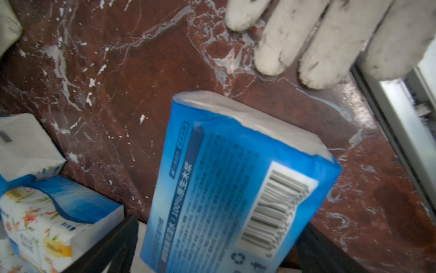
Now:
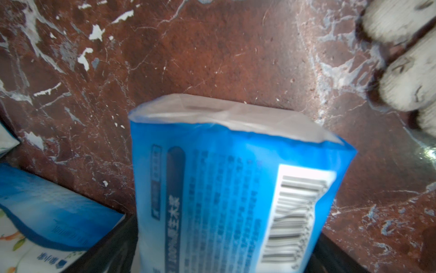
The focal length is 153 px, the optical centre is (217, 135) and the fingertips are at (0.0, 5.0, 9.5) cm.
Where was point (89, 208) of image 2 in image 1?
[99, 200]
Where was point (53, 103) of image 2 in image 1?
[78, 131]
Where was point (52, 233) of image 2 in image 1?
[73, 212]
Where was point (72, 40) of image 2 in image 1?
[82, 90]
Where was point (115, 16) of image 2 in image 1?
[98, 70]
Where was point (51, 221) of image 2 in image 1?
[75, 206]
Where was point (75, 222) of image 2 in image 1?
[88, 207]
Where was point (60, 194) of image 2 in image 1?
[85, 191]
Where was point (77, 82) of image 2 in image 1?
[87, 114]
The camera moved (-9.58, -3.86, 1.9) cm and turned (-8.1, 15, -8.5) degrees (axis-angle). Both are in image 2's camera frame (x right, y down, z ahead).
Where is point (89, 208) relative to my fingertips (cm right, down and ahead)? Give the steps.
Same point in image 1: (99, 200)
Lens distortion: small
Without the rotation = (99, 200) rotated by (8.1, -15, 8.5) degrees = (16, 166)
Disparity in x = 16 − 89 = -73 px
Pixels from centre = 16 − 217 = -201 px
Depth = (focal length × move right − pixels from centre × move ahead) / disparity = (153 × (-9.58) − (-201) × 1.9) / (-73) = (-1465.74 − (-381.9)) / (-73) = -1083.84 / (-73) = 14.8 cm
Right of the camera ≈ -12.4 cm
Down from the camera ≈ 6.7 cm
From the fingertips = (right, down, depth) − fingertips = (-12.4, 6.7, 14.8) − (0.0, 5.0, 9.5) = (-12.4, 1.7, 5.3) cm
Would the fingertips close on that exact spot? no
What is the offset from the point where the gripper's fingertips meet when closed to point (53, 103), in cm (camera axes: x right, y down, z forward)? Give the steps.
Same point in image 1: (78, 131)
Lens distortion: small
Without the rotation = (78, 131) rotated by (8.1, -15, 8.5) degrees = (-22, 71)
Disparity in x = -22 − 53 = -75 px
Pixels from centre = -22 − 217 = -239 px
Depth = (focal length × move right − pixels from centre × move ahead) / disparity = (153 × (-9.58) − (-239) × 1.9) / (-75) = (-1465.74 − (-454.1)) / (-75) = -1011.64 / (-75) = 13.5 cm
Right of the camera = (x − centre x) × depth / focal length = (53 − 217) × 13.5 / 153 = -14.5 cm
Down from the camera = (y − centre y) × depth / focal length = (103 − 135) × 13.5 / 153 = -2.8 cm
From the fingertips = (right, down, depth) − fingertips = (-14.5, -2.8, 13.5) − (0.0, 5.0, 9.5) = (-14.5, -7.8, 4.0) cm
Would the fingertips close on that exact spot? no
